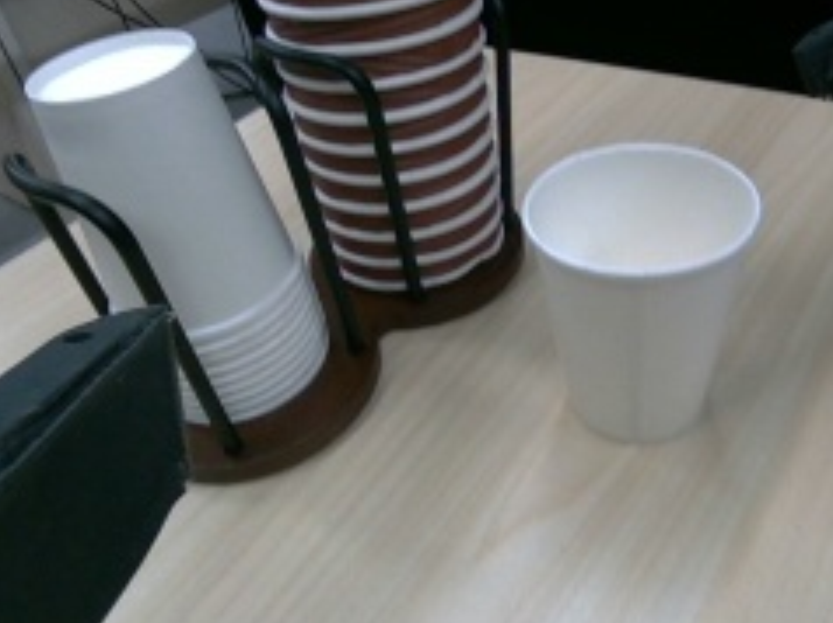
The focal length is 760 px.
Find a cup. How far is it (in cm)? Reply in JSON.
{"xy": [642, 281], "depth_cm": 22.2}
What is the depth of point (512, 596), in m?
0.242
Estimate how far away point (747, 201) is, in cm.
24.3
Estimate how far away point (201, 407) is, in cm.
26.9
